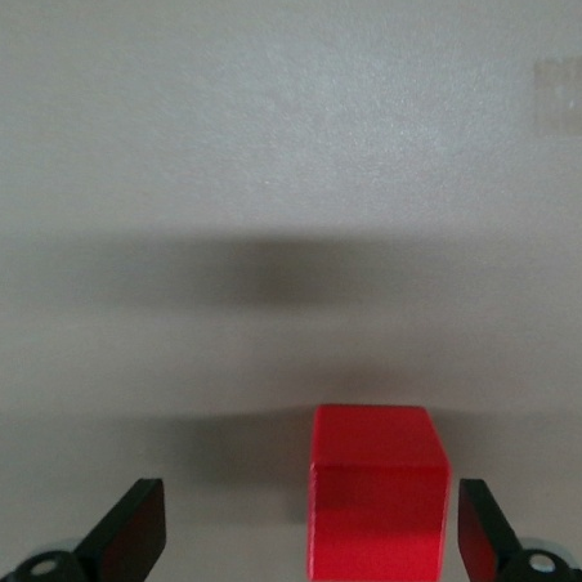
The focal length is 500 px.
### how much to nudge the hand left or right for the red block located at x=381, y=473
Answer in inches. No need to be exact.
Right 1in

